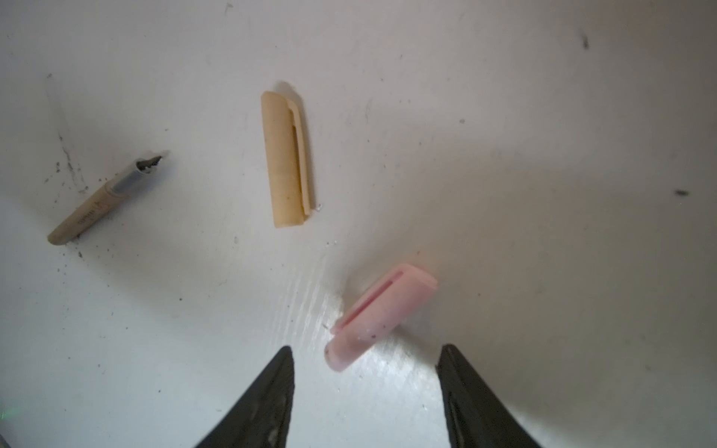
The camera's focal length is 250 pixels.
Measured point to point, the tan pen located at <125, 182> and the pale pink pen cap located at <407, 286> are 6.7 in apart.
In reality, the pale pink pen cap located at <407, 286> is 0.7 in wide.
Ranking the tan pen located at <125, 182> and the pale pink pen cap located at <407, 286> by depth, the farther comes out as the tan pen.
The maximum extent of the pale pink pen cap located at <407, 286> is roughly 2.3 in.
